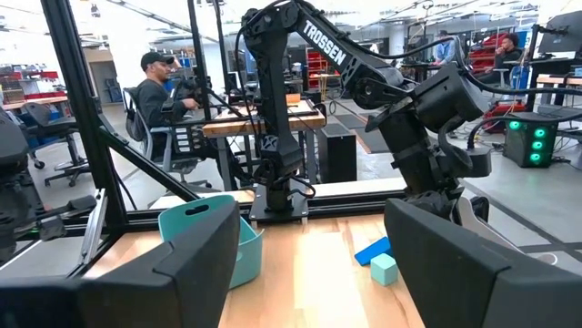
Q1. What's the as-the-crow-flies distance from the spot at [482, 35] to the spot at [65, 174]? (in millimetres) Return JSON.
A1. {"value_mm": 6461}

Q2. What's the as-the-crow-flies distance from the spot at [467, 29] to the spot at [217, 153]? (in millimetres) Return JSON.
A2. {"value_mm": 5070}

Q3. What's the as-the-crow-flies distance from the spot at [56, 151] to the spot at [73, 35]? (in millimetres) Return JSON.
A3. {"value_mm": 4225}

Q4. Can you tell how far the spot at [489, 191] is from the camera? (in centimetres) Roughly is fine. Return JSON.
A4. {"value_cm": 240}

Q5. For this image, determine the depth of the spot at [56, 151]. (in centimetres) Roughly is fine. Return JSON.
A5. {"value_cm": 383}

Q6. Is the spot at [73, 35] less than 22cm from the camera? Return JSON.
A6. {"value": false}

